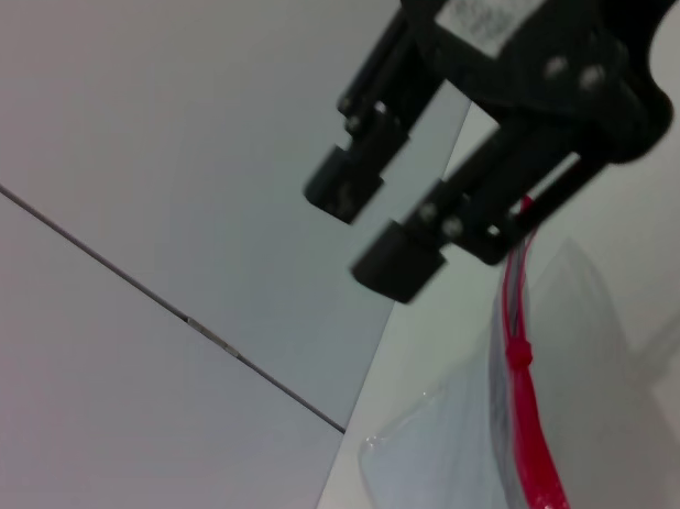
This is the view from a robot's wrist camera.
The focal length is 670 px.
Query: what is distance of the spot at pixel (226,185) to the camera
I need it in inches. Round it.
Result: approximately 18in
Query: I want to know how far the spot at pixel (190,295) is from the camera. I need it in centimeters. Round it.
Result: approximately 43cm
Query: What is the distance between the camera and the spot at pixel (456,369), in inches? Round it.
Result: approximately 19in
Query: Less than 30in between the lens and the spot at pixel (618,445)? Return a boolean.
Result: true
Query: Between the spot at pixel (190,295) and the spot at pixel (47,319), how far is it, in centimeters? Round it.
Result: approximately 9cm
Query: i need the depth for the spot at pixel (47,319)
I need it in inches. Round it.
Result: approximately 15in
